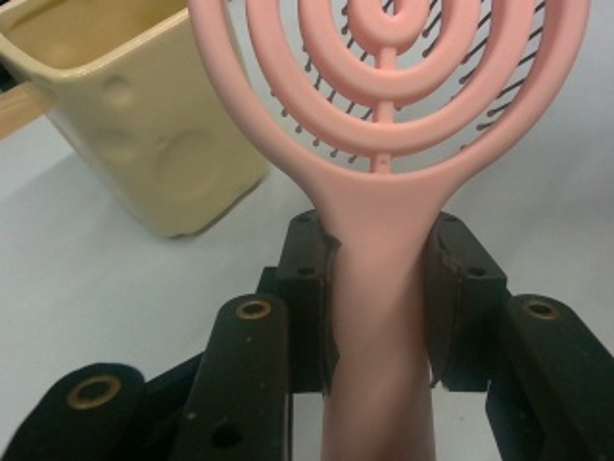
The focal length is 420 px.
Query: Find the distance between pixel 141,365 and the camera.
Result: 205 mm
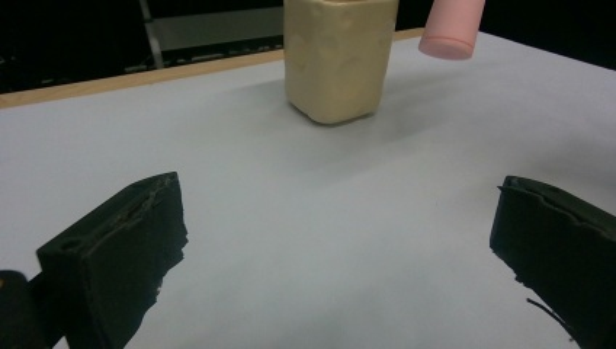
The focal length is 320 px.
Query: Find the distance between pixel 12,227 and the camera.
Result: 202 mm
